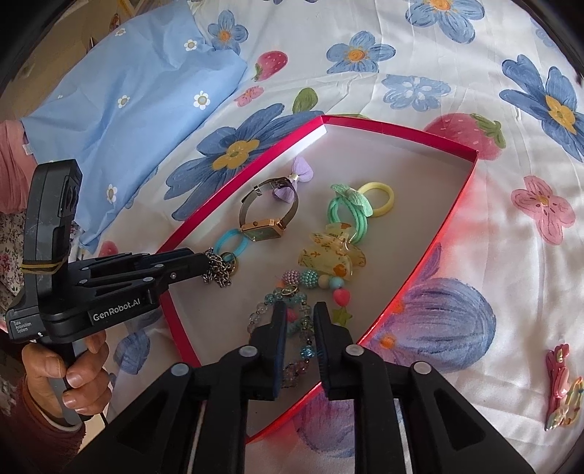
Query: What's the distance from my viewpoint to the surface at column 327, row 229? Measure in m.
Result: 0.161 m
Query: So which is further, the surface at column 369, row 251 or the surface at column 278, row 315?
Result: the surface at column 369, row 251
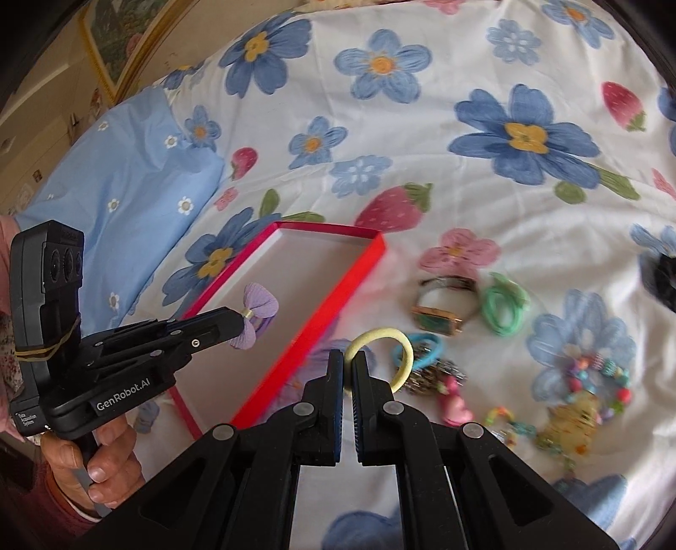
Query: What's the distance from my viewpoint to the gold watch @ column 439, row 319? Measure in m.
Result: 0.197 m
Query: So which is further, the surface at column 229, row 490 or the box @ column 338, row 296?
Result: the box @ column 338, row 296
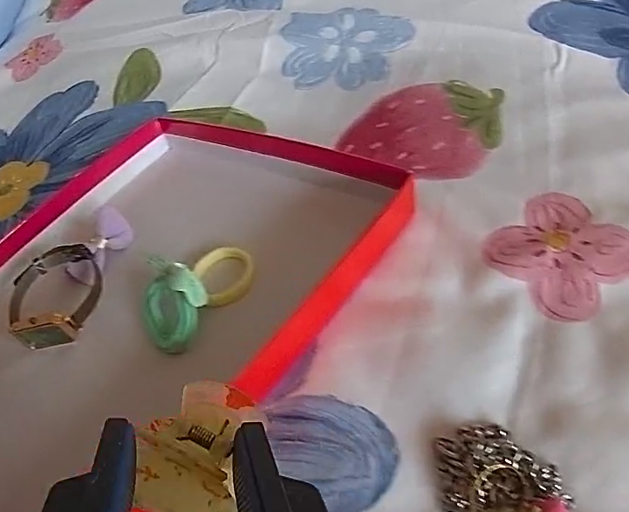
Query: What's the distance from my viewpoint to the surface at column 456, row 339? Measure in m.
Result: 0.236 m
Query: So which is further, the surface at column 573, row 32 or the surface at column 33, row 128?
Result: the surface at column 33, row 128
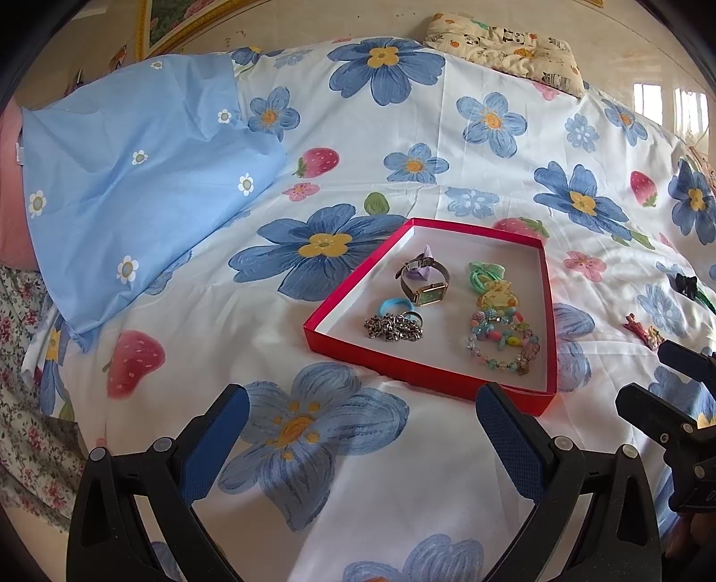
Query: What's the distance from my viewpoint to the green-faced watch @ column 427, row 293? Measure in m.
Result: 0.282 m
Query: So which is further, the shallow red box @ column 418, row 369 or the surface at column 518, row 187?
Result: the surface at column 518, row 187
